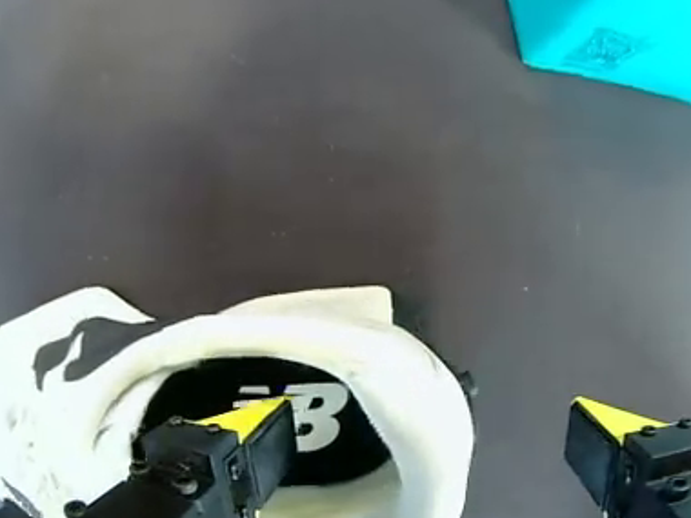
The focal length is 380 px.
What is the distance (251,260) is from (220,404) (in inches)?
2.95

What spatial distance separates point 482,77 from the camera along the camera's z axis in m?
0.20

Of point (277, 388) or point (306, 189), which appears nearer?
point (277, 388)

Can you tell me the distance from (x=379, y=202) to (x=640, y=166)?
0.601 ft

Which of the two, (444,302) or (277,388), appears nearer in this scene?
(277,388)

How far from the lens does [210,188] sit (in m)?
0.19

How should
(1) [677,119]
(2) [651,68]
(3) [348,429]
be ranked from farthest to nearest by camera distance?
(1) [677,119] → (2) [651,68] → (3) [348,429]

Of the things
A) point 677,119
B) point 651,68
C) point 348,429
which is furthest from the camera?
point 677,119

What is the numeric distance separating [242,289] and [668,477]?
184 millimetres

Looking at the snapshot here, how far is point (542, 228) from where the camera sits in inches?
7.59

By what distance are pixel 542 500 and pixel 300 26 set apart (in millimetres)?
328

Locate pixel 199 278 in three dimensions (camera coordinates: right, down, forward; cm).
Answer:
(-7.6, 1.0, 18.7)

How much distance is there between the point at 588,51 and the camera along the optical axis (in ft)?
0.55

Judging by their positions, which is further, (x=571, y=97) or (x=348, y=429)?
(x=571, y=97)

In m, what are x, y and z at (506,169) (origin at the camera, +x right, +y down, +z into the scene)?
(0.087, -0.050, 0.194)

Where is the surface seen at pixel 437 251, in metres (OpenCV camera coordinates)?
(0.047, -0.004, 0.191)

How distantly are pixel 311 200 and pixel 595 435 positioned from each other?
0.523 ft

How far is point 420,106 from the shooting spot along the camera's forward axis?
19.6 cm

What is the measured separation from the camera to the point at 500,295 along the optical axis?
7.48 inches

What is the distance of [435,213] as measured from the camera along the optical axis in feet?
0.63

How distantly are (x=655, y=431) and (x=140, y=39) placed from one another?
310 mm

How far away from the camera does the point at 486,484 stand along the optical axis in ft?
0.60

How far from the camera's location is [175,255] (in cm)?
18.8
